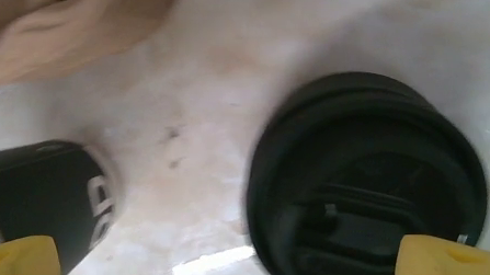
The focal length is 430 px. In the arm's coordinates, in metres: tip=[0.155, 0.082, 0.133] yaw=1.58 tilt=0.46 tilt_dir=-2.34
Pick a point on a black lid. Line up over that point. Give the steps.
Black lid: at (360, 167)
Spot straight below the gripper: (285, 173)
Error right in the image ≈ 0.025 m
Error up in the image ≈ 0.004 m
Image right, in the arm's axes = (cos(yaw), sin(yaw)) = (cos(1.58), sin(1.58)) = (-0.009, 1.000)
Image up, in the arm's axes = (-sin(yaw), cos(yaw)) = (-1.000, -0.009)
Move = error right * image right + error up * image up = 0.025 * (-0.009, 1.000) + 0.004 * (-1.000, -0.009) = (-0.004, 0.025) m
Target = tip + move = (0.155, 0.082) + (-0.004, 0.025) = (0.151, 0.107) m
Distance to move = sqrt((-0.004)^2 + 0.025^2) = 0.025 m
Lined up already (within 0.02 m)? 0.025 >= 0.02, so no
